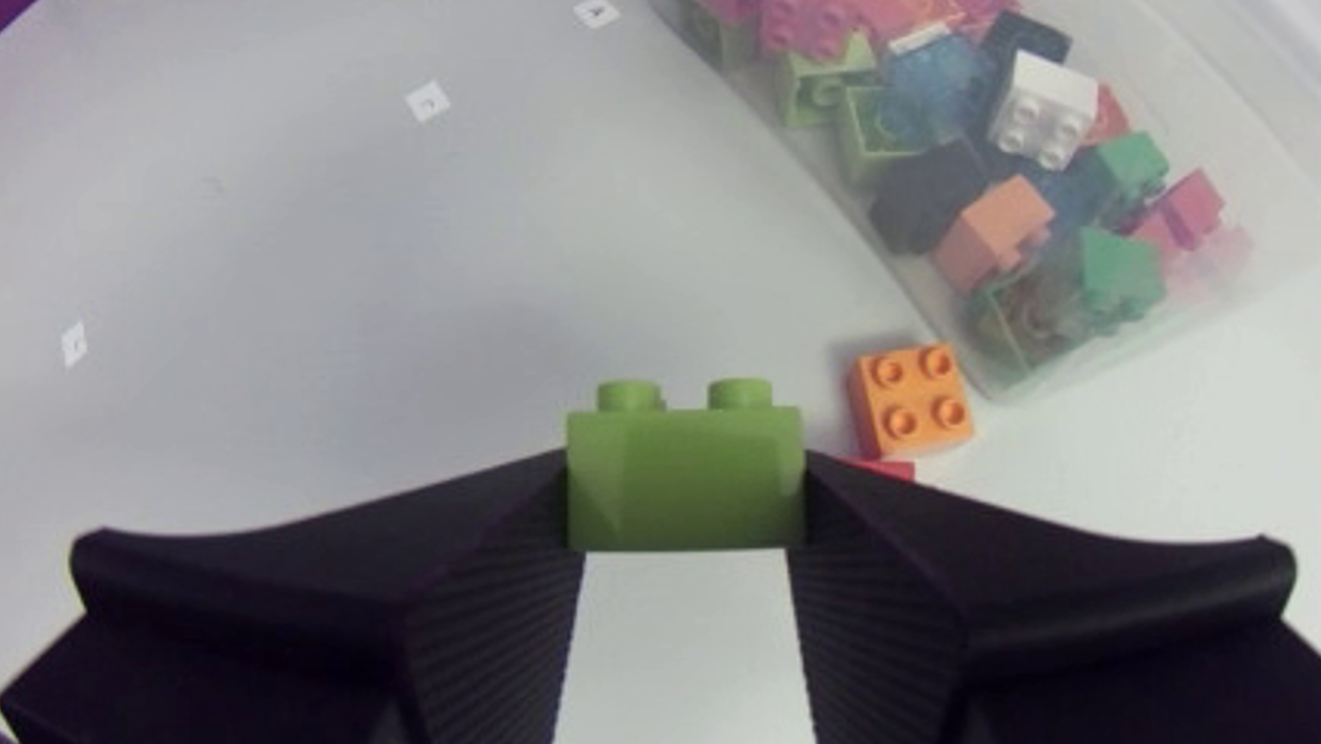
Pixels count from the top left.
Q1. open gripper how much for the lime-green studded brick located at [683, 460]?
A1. around 0.019 m

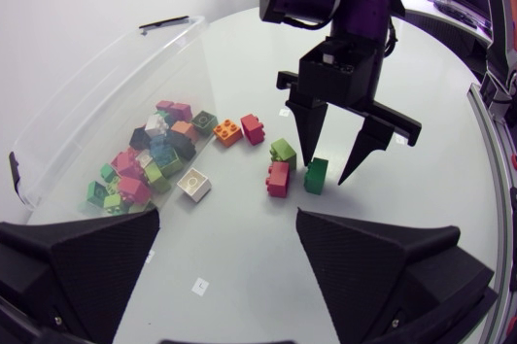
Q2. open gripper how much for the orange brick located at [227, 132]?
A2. around 0.037 m

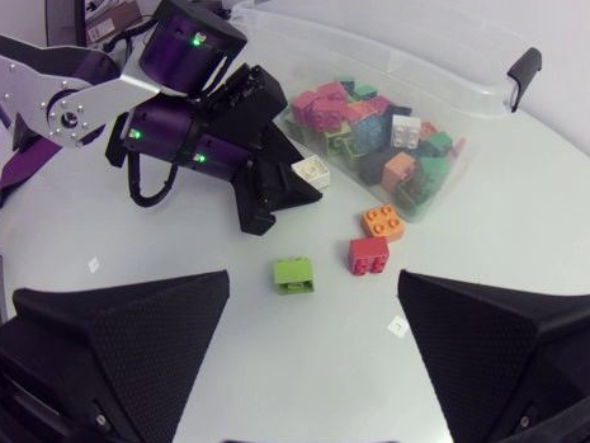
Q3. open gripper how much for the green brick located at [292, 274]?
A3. around 0.033 m

